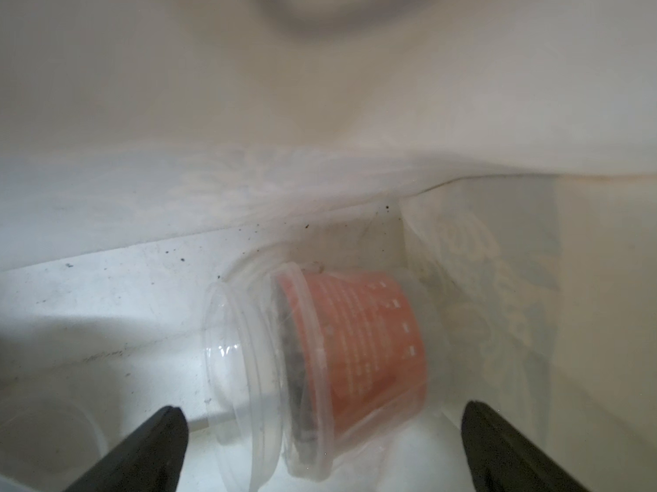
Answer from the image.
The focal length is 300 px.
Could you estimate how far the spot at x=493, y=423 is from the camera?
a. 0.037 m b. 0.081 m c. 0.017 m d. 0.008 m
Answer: b
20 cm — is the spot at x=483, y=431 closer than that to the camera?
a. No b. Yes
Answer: b
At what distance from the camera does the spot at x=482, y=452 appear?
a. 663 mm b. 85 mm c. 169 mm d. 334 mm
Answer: b
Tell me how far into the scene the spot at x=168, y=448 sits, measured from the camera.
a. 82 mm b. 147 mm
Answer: a
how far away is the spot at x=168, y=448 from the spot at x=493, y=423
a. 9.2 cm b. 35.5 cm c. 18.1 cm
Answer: a
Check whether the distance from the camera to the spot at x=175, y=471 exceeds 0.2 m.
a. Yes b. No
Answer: b
